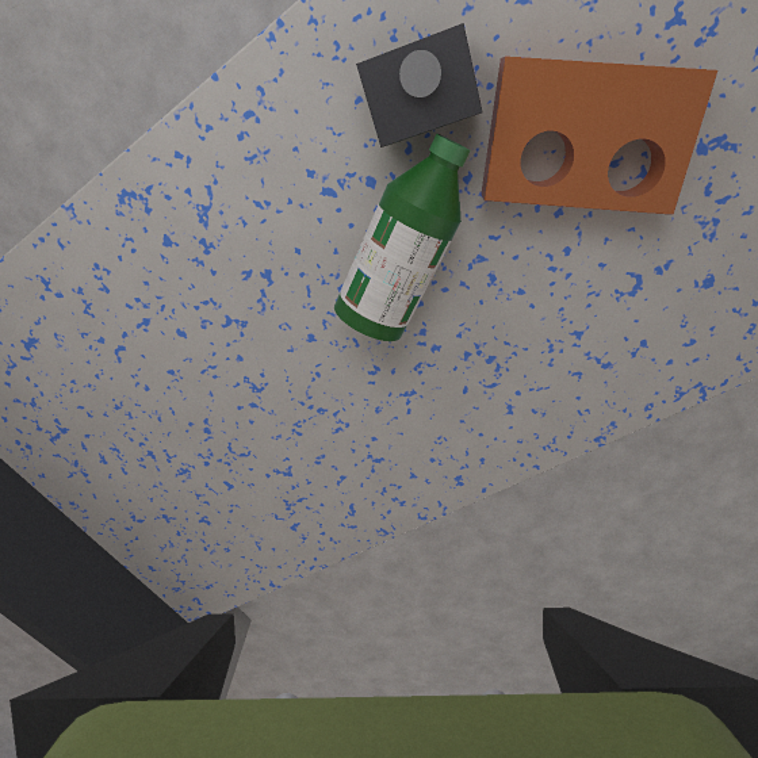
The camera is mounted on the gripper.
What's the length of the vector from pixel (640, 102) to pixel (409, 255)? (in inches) 8
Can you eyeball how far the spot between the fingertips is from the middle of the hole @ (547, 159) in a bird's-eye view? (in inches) 5
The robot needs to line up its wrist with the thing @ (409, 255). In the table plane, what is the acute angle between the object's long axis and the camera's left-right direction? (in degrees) 66
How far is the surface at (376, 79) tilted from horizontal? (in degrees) 0
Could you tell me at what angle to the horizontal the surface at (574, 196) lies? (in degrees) 0
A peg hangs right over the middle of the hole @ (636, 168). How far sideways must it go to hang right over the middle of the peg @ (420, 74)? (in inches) 7
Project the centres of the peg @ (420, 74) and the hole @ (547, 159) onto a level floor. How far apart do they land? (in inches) 5
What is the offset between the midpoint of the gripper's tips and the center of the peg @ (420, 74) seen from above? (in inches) 5
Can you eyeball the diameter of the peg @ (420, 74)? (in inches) 1
